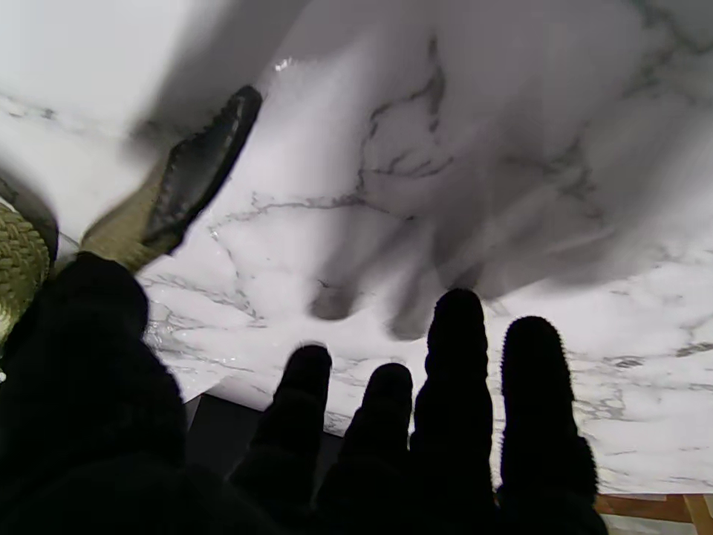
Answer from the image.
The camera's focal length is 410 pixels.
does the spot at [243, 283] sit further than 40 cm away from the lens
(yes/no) no
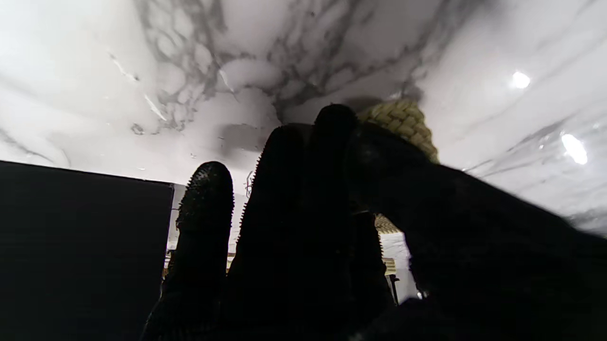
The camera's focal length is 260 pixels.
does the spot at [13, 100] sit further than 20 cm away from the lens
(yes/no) no
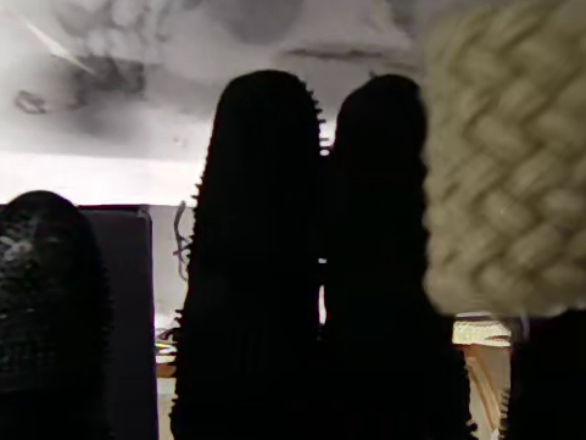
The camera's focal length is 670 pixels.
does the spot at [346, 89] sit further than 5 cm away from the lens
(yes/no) yes
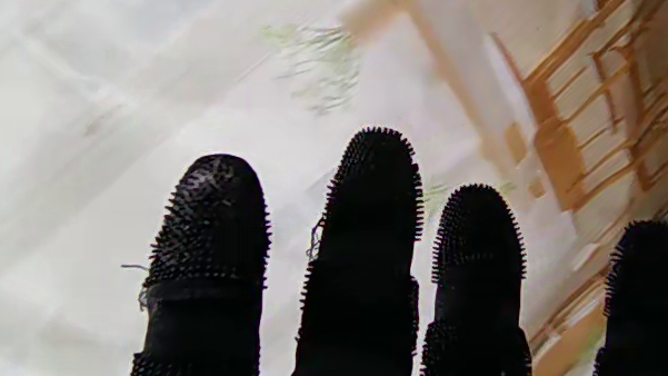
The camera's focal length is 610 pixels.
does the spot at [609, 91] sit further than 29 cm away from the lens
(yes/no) yes
